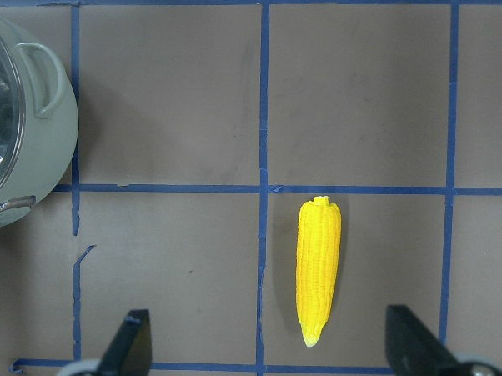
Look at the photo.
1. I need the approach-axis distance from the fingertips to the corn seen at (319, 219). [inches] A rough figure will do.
about 12 in
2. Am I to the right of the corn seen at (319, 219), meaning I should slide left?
no
